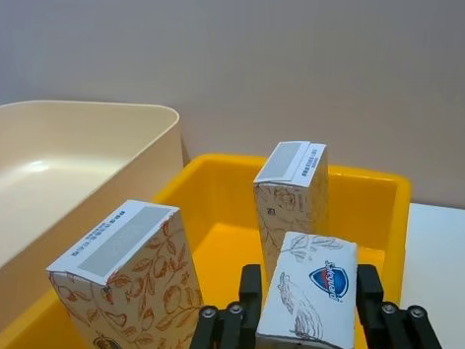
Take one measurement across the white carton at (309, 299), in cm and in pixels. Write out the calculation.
Physical size: about 3.4 cm
Edges: (267, 298), (354, 301)
Size in pixels = sqrt((354 - 267)^2 + (301 - 298)^2) = 87 px
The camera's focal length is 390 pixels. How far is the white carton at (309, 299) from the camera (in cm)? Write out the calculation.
Distance = focal length * physical size / size in pixels = 390 * 3.4 / 87 = 15.2 cm
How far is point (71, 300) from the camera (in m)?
0.18
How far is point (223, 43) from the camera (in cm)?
36.7
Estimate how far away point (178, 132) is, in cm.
39.5
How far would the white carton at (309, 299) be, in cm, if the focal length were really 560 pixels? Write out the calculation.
Distance = focal length * physical size / size in pixels = 560 * 3.4 / 87 = 21.9 cm
